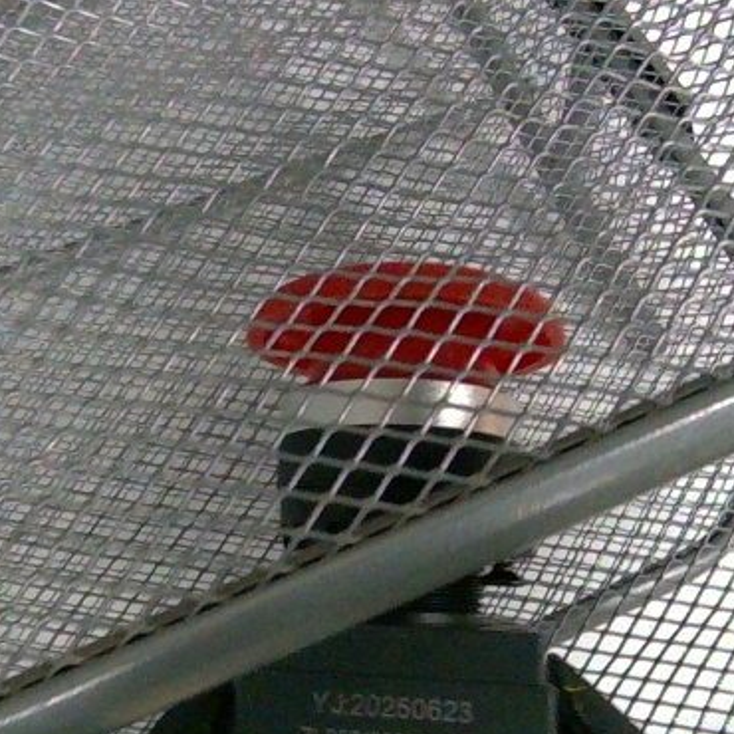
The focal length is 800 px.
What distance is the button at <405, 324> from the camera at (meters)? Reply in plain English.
The z-distance from the camera to the button at <405, 324> is 0.087m.
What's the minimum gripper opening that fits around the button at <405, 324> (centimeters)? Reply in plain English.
For the button at <405, 324>, the width is 1.3cm.
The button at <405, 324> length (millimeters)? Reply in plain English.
Along its longest axis, the button at <405, 324> measures 33mm.
